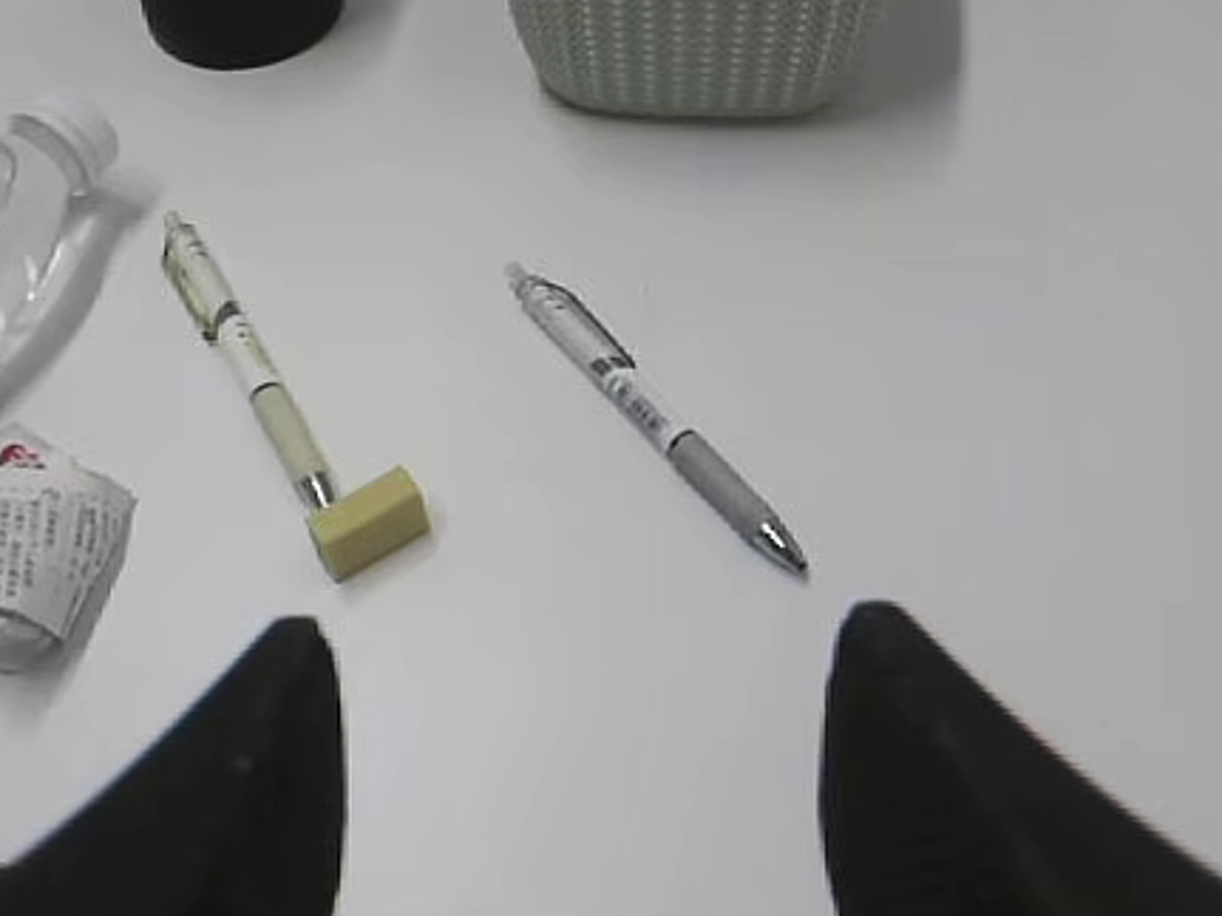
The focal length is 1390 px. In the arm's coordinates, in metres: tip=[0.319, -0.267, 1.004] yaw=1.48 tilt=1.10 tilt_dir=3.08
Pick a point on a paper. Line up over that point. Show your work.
Paper: pixel (26, 548)
Spot straight below the gripper: below the image
Gap right in the image ≈ -0.154 m
Gap up in the image ≈ 0.153 m
Image right, in the arm's axes = (cos(yaw), sin(yaw)) = (cos(1.48), sin(1.48)) = (0.091, 0.996)
Image up, in the arm's axes = (-sin(yaw), cos(yaw)) = (-0.996, 0.091)
Move = gap right · image right + gap up · image up = -0.154 · (0.091, 0.996) + 0.153 · (-0.996, 0.091) = (-0.166, -0.139) m
New position = tip + move = (0.319, -0.267) + (-0.166, -0.139) = (0.153, -0.406) m
Length of the move = √((-0.166)² + (-0.139)²) = 0.217 m
Lined up before moving (within 0.02 m)? 0.217 ≥ 0.02, so no
